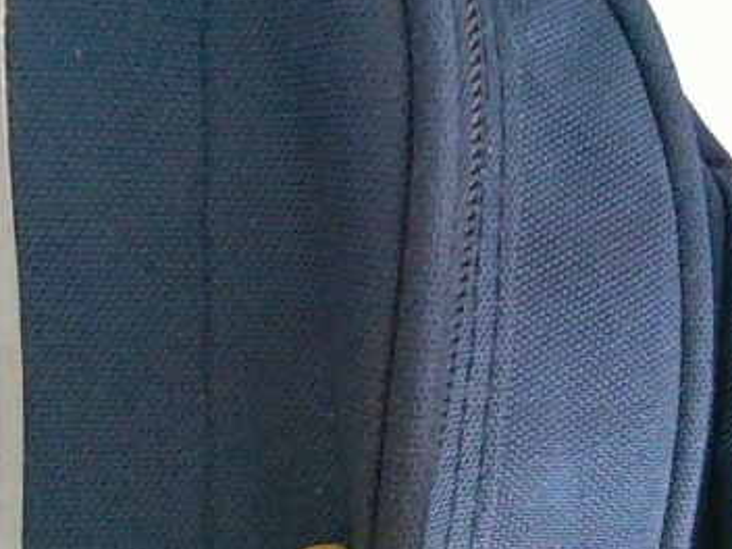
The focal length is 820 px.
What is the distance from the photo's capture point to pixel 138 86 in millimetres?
103

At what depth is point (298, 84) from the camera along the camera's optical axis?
3.86 inches

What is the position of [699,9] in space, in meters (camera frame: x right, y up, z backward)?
(0.232, 0.184, -0.569)

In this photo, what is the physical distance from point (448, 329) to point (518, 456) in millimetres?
24

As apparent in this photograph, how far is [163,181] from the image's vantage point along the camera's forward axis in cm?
10.3

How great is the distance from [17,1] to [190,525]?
6.8 centimetres

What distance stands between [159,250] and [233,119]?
19 millimetres

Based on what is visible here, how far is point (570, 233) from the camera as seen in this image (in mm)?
105

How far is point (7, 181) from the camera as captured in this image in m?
0.10

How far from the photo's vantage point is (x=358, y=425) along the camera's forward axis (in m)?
0.09

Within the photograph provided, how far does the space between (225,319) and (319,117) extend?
27 mm

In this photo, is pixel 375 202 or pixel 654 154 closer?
pixel 375 202

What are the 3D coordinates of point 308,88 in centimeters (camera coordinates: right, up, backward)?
(-0.7, 2.2, -9.7)

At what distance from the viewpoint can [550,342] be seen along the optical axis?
0.10 metres

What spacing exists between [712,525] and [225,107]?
9.2cm

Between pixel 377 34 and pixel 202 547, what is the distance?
65 millimetres

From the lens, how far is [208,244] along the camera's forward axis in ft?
0.34

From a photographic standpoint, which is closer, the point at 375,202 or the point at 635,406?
the point at 375,202

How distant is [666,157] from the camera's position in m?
0.11

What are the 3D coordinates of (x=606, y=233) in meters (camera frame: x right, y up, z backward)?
(0.032, 0.005, -0.109)
